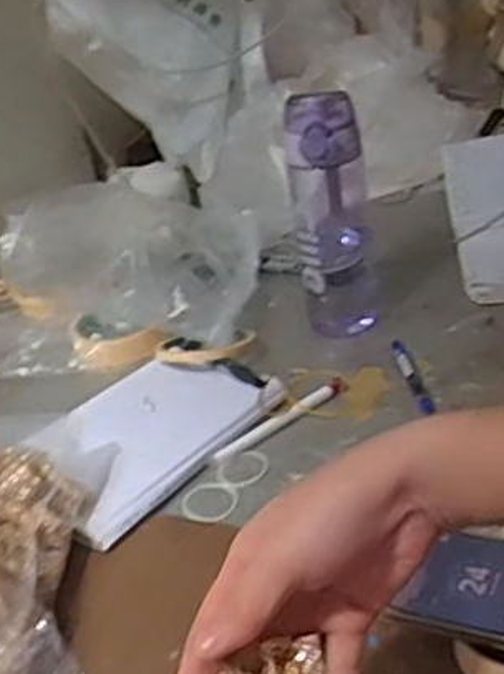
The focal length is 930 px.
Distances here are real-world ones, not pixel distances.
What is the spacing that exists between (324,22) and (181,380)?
0.663 meters

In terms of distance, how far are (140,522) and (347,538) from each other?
0.306 meters

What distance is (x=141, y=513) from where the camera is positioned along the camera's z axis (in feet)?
2.231

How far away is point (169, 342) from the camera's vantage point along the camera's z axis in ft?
2.847

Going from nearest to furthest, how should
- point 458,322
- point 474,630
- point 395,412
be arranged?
point 474,630 < point 395,412 < point 458,322

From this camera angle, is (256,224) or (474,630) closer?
(474,630)

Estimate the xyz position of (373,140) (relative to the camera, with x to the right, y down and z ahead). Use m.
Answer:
(0.149, -0.239, 1.134)

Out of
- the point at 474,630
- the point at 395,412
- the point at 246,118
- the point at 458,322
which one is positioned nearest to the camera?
the point at 474,630

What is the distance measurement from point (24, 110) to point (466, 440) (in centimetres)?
87.2

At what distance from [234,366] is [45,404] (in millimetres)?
191

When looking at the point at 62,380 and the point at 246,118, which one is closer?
the point at 62,380

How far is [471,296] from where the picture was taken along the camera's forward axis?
88.2cm

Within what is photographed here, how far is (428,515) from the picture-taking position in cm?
40.9

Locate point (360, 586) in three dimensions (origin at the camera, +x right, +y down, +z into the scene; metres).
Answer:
(0.049, 0.113, 0.417)

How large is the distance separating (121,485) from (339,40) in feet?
2.651

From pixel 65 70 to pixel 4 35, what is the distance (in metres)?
0.089

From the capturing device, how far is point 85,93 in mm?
1173

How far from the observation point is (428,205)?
1096mm

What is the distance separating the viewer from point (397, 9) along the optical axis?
1.300 metres

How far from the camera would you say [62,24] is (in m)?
1.077

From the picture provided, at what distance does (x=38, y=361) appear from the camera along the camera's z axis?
878 millimetres

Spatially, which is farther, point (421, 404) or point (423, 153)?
point (423, 153)

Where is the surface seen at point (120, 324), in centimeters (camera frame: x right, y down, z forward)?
(-12.6, -1.2, 91.5)
